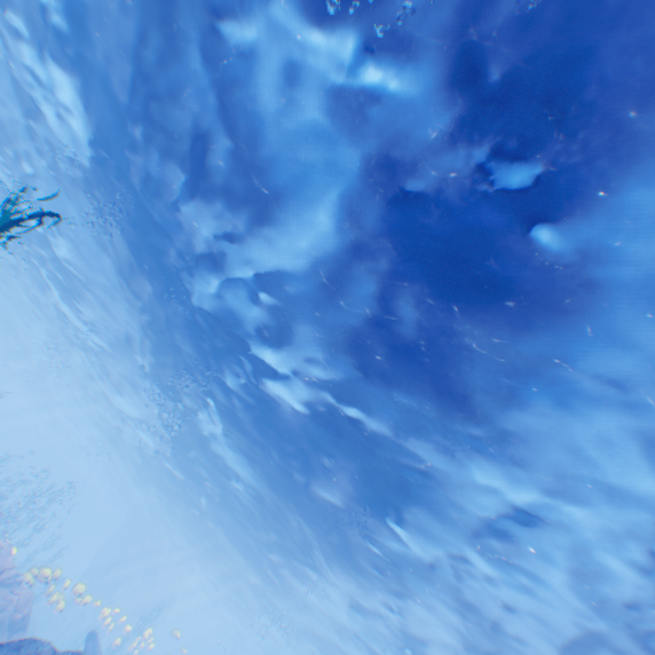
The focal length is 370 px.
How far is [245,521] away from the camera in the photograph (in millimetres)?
22919

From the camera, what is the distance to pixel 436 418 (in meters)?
9.46

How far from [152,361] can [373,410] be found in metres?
13.6

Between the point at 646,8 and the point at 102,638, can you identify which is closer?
the point at 646,8

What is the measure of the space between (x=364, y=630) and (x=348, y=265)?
2126 centimetres

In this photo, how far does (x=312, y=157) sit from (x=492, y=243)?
13.9ft

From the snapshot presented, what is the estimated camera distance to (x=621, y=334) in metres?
6.16

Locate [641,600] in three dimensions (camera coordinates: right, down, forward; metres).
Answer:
(7.36, 6.40, 8.28)

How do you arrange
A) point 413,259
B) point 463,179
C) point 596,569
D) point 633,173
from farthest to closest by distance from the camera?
1. point 596,569
2. point 413,259
3. point 463,179
4. point 633,173

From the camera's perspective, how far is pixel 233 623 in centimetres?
4578

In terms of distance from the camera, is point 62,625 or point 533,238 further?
point 62,625

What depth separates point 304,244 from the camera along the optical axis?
9.42 meters

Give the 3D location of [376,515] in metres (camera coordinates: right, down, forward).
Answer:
(1.82, 7.05, 13.43)

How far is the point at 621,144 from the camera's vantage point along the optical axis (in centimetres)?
515

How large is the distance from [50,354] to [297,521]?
28602 mm

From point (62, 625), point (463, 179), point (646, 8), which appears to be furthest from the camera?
point (62, 625)

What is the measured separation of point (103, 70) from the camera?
429 inches

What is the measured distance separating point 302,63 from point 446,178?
3.63m

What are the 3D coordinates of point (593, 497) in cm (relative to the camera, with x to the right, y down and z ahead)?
(581, 372, 782)

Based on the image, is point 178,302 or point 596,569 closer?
point 596,569

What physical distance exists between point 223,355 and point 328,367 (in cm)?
539

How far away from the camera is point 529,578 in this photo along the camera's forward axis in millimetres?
10155

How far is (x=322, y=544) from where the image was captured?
17555mm
